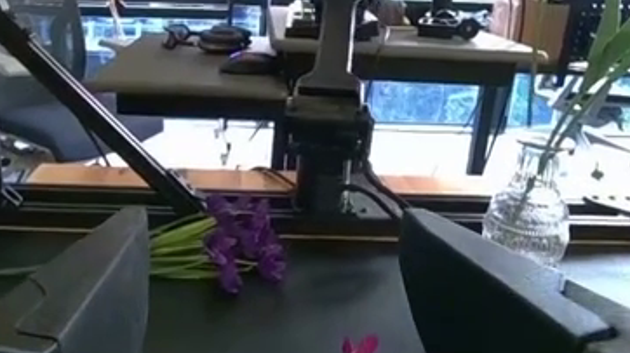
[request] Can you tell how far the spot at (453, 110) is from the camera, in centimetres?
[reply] 331
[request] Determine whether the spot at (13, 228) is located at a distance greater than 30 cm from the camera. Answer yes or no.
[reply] yes
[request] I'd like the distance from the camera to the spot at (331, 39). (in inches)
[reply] 22
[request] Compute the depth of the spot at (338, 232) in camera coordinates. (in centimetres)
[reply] 60
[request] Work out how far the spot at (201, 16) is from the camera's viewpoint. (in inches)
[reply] 120
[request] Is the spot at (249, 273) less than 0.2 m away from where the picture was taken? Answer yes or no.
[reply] no
